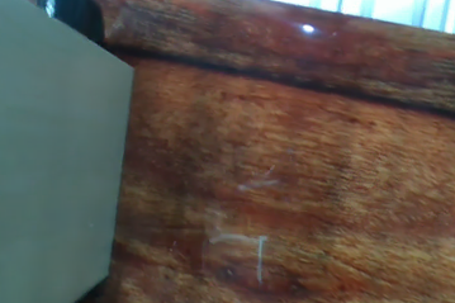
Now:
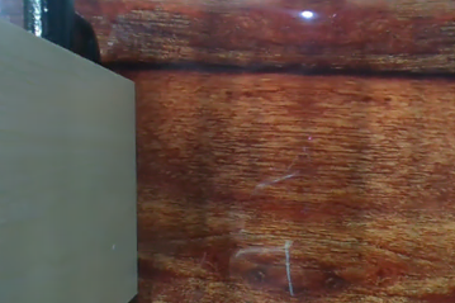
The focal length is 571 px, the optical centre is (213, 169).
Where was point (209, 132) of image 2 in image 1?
[199, 128]
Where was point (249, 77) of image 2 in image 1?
[245, 82]
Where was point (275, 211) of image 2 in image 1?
[252, 214]
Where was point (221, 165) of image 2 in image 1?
[206, 162]
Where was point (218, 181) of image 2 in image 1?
[201, 177]
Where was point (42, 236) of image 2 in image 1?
[27, 208]
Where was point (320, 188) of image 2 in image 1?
[297, 198]
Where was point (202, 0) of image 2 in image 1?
[210, 0]
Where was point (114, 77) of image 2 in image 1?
[116, 63]
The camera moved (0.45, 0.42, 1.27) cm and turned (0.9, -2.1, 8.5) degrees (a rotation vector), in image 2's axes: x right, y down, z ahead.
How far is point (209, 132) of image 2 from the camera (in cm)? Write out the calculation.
In image 1: (199, 128)
Lens distortion: small
With the camera's turn undone = (199, 128) rotated by (-0.9, 2.1, -8.5) degrees = (215, 138)
Shift in x = 215 − 209 = 6 px, too small to triangulate
Estimated depth ≈ 44.9 cm
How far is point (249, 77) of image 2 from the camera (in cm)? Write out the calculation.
In image 1: (245, 82)
Lens distortion: small
With the camera's turn undone = (245, 82) rotated by (-0.9, 2.1, -8.5) degrees = (253, 86)
Shift in y = 86 − 77 = 9 px, too small to triangulate
Estimated depth ≈ 44.4 cm
